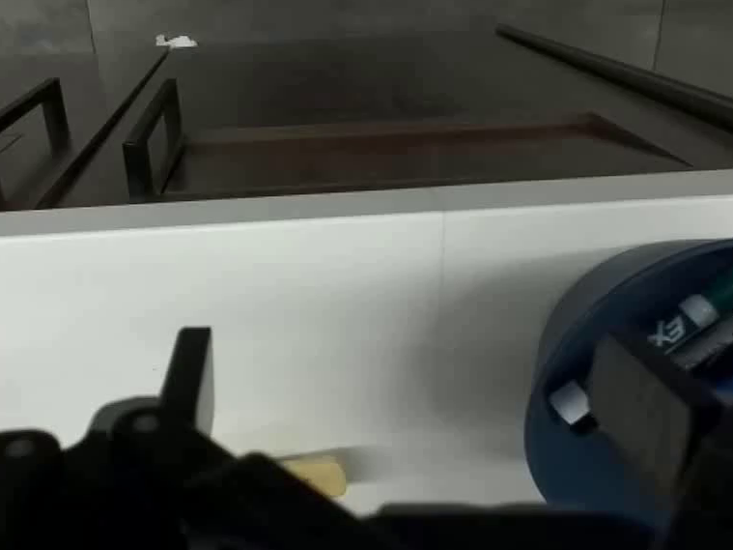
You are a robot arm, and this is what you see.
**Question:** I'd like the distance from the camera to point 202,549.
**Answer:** 9.4 cm

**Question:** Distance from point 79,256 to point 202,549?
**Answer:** 28.2 cm

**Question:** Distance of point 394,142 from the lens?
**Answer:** 56.6 cm

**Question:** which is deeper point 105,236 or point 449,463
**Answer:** point 449,463

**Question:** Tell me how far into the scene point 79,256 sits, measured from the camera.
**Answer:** 34.4 cm

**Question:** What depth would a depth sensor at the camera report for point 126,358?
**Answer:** 37.2 cm

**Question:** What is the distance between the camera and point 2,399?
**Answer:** 37.4 cm

